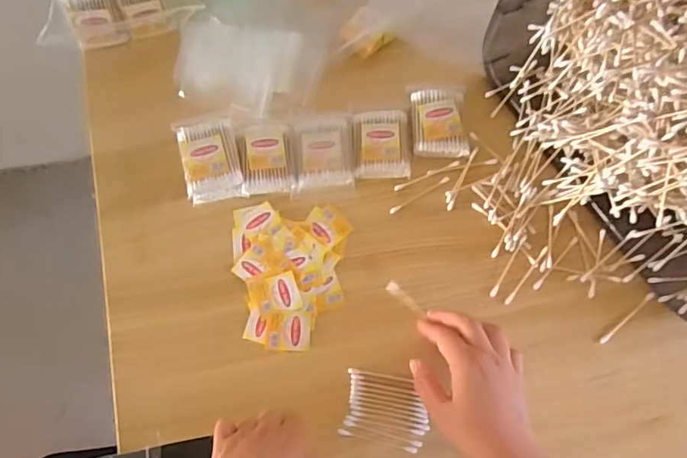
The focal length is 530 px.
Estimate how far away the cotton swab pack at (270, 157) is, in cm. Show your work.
Opposite edges: (267, 125), (267, 195)
True size ~ 7.3 cm
Apparent size = 195 - 125 = 70 px
Depth = focal length * true size / apparent size = 530 * 7.3 / 70 = 55.3 cm
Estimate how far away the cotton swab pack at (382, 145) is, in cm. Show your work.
Opposite edges: (381, 110), (381, 179)
True size ~ 7.2 cm
Apparent size = 179 - 110 = 69 px
Depth = focal length * true size / apparent size = 530 * 7.2 / 69 = 55.3 cm
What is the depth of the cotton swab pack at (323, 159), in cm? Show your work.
Opposite edges: (323, 116), (323, 190)
True size ~ 7.7 cm
Apparent size = 190 - 116 = 74 px
Depth = focal length * true size / apparent size = 530 * 7.7 / 74 = 55.1 cm
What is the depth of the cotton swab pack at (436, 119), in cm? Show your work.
Opposite edges: (439, 88), (439, 157)
True size ~ 7.3 cm
Apparent size = 157 - 88 = 69 px
Depth = focal length * true size / apparent size = 530 * 7.3 / 69 = 56.1 cm
